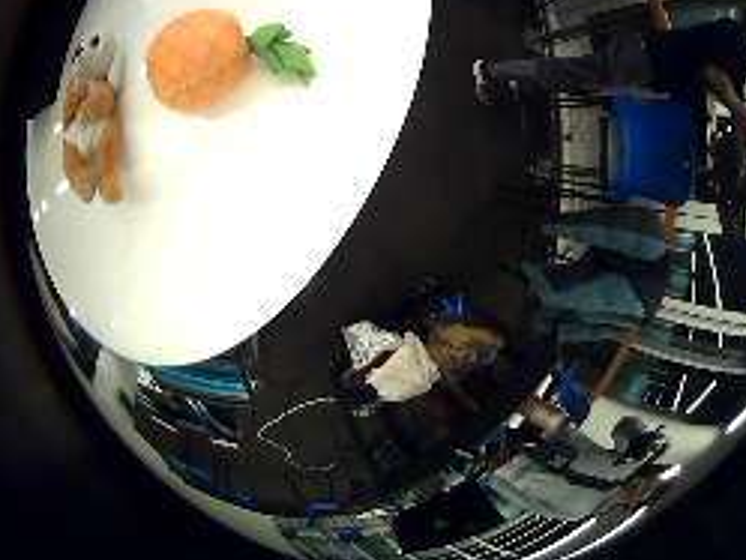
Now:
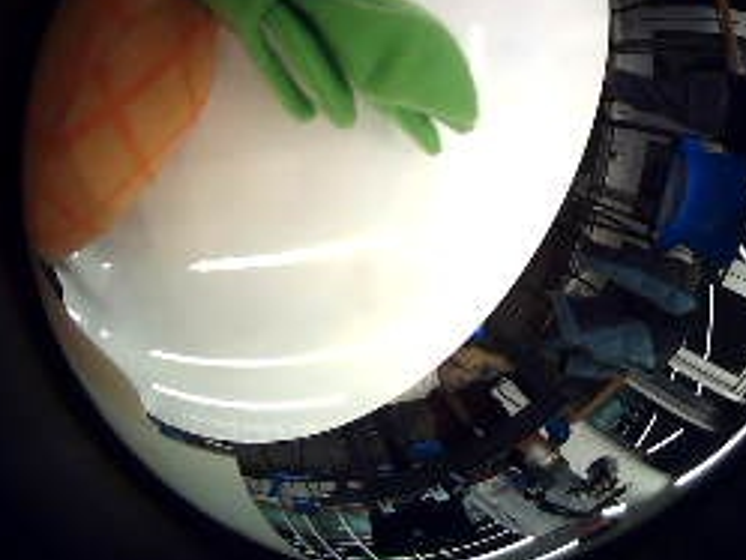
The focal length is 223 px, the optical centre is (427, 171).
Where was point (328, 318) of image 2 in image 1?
[279, 162]
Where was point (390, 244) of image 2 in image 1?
[303, 125]
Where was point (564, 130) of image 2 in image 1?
[390, 79]
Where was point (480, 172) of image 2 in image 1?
[339, 98]
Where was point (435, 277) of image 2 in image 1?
[326, 145]
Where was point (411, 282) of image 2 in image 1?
[315, 146]
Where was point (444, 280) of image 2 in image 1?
[332, 148]
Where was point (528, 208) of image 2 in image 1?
[374, 116]
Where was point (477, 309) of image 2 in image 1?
[359, 176]
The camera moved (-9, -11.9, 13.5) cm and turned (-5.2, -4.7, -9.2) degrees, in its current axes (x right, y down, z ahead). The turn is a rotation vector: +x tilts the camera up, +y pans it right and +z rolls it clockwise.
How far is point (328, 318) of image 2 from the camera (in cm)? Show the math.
Match in image 1: (279, 162)
Lens distortion: too large to triangulate
Estimated depth ≈ 8.4 cm
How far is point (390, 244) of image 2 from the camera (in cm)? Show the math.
Match in image 1: (303, 125)
Lens distortion: too large to triangulate
Estimated depth ≈ 9.0 cm
